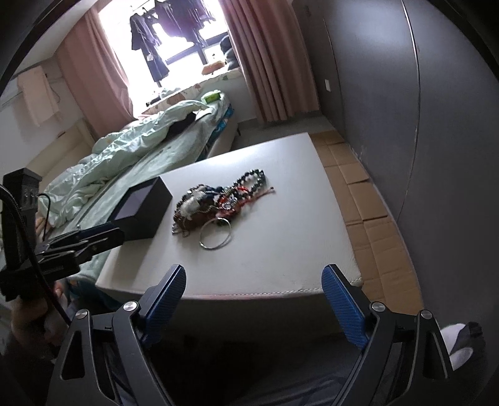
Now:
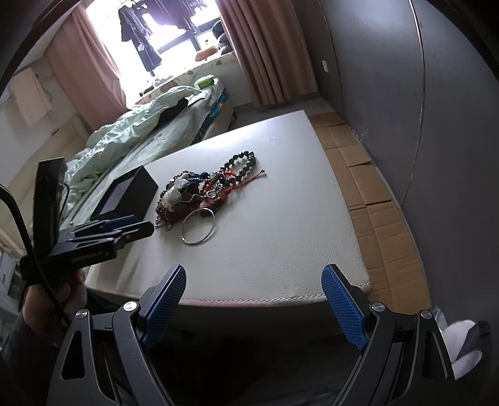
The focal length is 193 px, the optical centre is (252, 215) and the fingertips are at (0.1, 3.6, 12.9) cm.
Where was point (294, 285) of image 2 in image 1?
[300, 280]
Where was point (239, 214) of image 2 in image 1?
[252, 224]
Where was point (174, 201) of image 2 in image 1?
[193, 211]
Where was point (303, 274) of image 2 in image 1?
[307, 272]
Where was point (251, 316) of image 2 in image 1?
[261, 309]
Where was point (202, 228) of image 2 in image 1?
[219, 235]
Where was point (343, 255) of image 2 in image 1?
[342, 260]
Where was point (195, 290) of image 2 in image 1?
[213, 285]
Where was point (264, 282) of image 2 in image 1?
[275, 278]
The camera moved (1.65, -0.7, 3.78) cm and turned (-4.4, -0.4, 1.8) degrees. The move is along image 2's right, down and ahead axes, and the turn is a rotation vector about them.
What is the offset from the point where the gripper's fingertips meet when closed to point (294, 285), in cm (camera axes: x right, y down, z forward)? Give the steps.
In image 1: (300, 280)
Lens distortion: small
With the camera's turn undone = (300, 280) rotated by (4.4, 0.4, -1.8) degrees = (302, 262)
Shift in y = 262 - 285 = -23 px
Pixels from centre = 262 - 215 = 47 px
Depth = (focal length * move down - pixels from centre * move ahead) / shift = (193 * (-0.7) - 47 * 3.78) / (-23) = (-135.1 - 177.66) / (-23) = -312.76 / (-23) = 13.6 cm
Right of the camera ≈ 3.2 cm
Down from the camera ≈ 5.3 cm
From the fingertips = (right, down, depth) - fingertips = (3.2, 5.3, 13.6) - (0.1, 3.6, 12.9) = (3.1, 1.7, 0.7) cm
Would the fingertips close on that exact spot? maybe
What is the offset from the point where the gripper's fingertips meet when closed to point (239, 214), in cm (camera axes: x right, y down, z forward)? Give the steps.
In image 1: (252, 224)
Lens distortion: small
With the camera's turn undone = (252, 224) rotated by (4.4, 0.4, -1.8) degrees = (253, 209)
Shift in x = 253 - 239 = 14 px
Pixels from centre = 253 - 252 = 1 px
Depth = (focal length * move right - pixels from centre * move ahead) / shift = (193 * 1.65 - 1 * 3.78) / 14 = (318.45 - 3.78) / 14 = 314.67 / 14 = 22.5 cm
Right of the camera = (x - centre x) * depth / focal length = (239 - 252) * 22.5 / 193 = -1.5 cm
Down from the camera = (y - centre y) * depth / focal length = (214 - 215) * 22.5 / 193 = -0.1 cm
From the fingertips = (right, down, depth) - fingertips = (-1.5, -0.1, 22.5) - (0.1, 3.6, 12.9) = (-1.6, -3.7, 9.6) cm
Would the fingertips close on that exact spot? no
